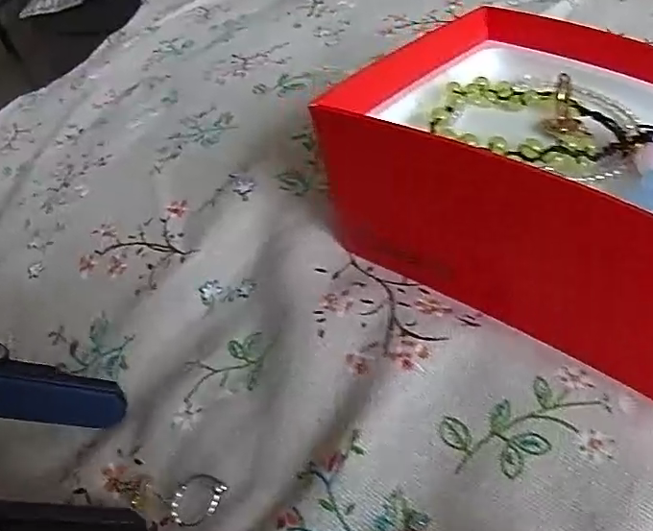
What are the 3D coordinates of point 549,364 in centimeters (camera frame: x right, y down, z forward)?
(5.9, 2.5, 14.7)

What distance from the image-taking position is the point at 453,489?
0.13 metres

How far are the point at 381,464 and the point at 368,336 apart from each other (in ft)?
0.13

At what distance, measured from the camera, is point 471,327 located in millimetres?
160

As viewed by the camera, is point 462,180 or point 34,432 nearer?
point 462,180

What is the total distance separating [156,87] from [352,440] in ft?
0.96

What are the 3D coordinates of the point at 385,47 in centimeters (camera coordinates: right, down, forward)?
(2.6, -11.8, 30.1)

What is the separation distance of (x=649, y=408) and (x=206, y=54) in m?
0.34

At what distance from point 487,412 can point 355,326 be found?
0.153 ft

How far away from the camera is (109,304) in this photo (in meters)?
0.21

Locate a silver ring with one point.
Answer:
[201,499]

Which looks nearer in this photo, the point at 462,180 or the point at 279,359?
the point at 462,180

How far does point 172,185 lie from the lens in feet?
0.83

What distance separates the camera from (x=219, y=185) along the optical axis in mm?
242

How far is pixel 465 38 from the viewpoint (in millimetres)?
200

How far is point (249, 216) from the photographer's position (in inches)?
8.76

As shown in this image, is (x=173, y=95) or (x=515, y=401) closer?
(x=515, y=401)

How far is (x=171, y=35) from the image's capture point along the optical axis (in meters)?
0.48
